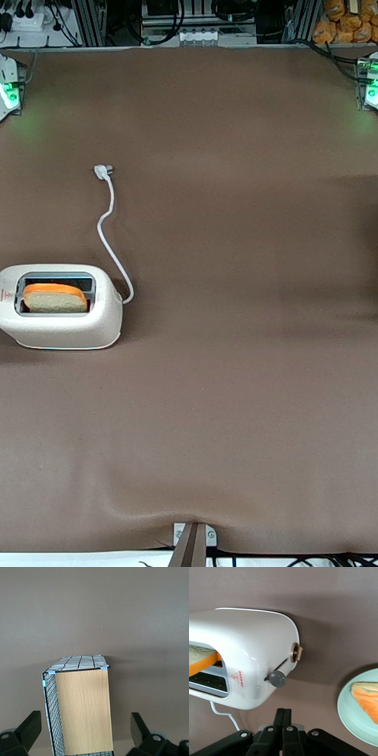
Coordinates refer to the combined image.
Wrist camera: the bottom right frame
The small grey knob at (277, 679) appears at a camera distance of 20 centimetres.
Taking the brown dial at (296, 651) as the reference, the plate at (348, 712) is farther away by 5 centimetres.
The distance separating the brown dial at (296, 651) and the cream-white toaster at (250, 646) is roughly 12 centimetres.
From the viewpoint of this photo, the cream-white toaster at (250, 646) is 19 centimetres away.
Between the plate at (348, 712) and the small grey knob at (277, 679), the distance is 23 centimetres.
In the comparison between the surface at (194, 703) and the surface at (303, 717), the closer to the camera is the surface at (303, 717).
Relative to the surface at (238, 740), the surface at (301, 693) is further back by 28 centimetres.
